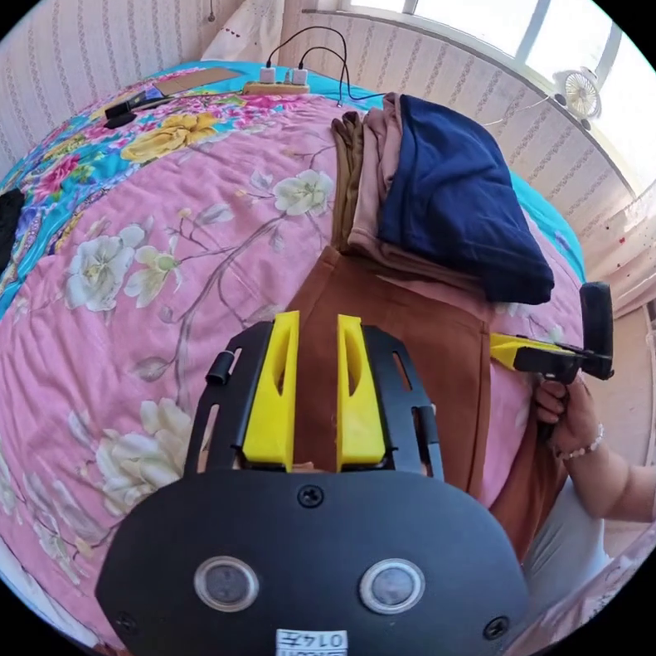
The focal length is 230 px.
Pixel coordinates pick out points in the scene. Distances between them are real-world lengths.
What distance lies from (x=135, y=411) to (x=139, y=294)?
0.127 meters

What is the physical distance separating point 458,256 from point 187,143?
0.537m

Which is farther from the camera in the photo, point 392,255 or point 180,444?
point 392,255

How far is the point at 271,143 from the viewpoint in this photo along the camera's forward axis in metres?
0.348

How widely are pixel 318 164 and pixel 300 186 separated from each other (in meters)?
0.069

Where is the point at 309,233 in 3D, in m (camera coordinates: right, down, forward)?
(-0.022, -0.118, 0.277)

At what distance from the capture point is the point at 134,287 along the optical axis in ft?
0.688

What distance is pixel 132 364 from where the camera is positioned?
189 mm

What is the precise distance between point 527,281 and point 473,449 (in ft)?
0.721

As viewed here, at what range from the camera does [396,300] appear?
0.876 feet

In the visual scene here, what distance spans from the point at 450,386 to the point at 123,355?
355mm

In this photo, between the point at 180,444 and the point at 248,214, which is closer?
the point at 180,444

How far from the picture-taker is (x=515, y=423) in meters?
0.238

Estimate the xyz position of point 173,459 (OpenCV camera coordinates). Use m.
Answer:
(-0.146, 0.128, 0.176)

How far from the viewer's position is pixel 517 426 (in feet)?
0.775

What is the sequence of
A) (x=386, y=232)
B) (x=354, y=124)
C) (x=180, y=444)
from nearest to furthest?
(x=180, y=444) → (x=386, y=232) → (x=354, y=124)

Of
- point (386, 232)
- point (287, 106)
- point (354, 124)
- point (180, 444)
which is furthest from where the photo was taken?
point (287, 106)

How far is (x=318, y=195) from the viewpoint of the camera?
30.2 centimetres

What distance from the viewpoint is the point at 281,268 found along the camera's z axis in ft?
0.830

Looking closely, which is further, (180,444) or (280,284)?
(280,284)

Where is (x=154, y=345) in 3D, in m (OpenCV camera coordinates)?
(-0.177, 0.020, 0.200)

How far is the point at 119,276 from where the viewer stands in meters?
0.208

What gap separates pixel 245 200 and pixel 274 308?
16.8cm
